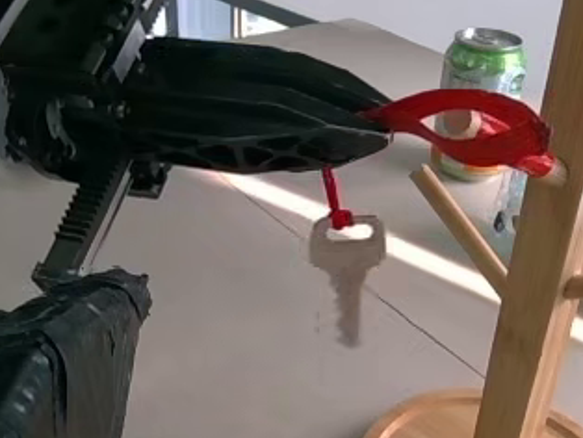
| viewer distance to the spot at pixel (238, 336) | 16 inches |
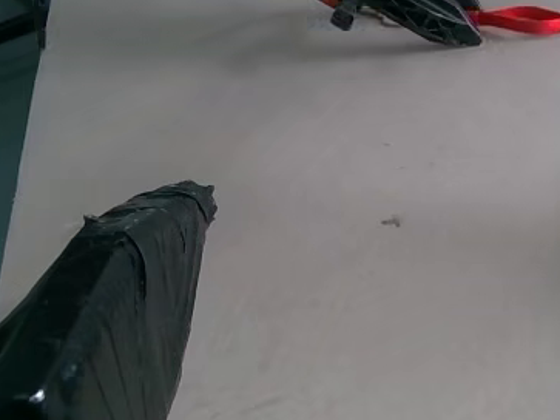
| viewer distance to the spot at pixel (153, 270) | 3 inches |
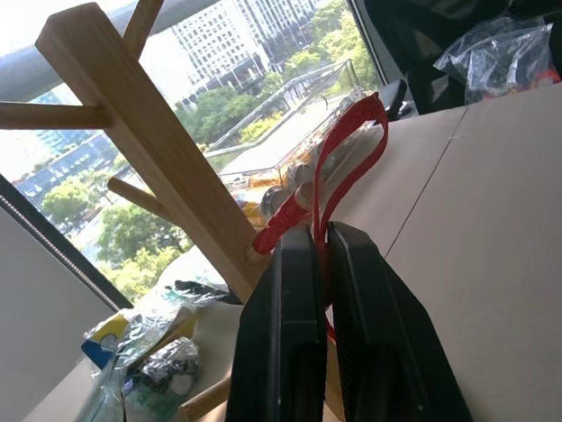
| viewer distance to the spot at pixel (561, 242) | 11 inches |
